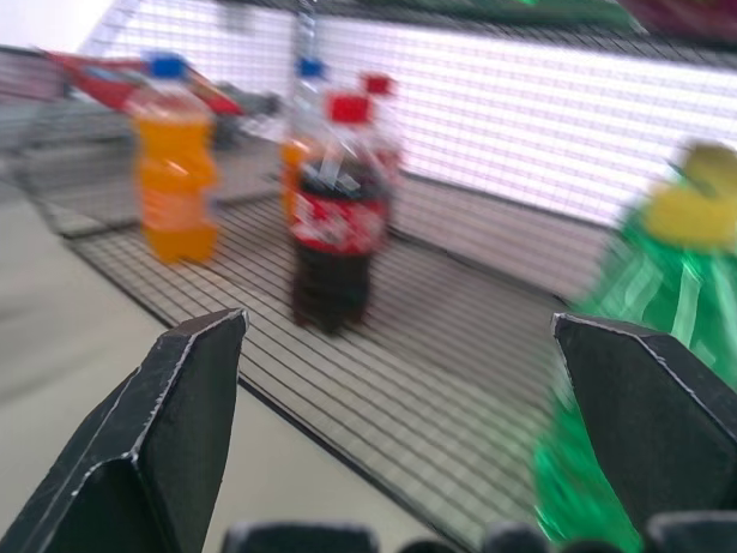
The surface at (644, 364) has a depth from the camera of 7.5 cm.
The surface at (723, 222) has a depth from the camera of 15.2 cm.
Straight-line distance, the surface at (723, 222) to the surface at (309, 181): 21.1 cm.
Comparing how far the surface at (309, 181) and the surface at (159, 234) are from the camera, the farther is the surface at (159, 234).
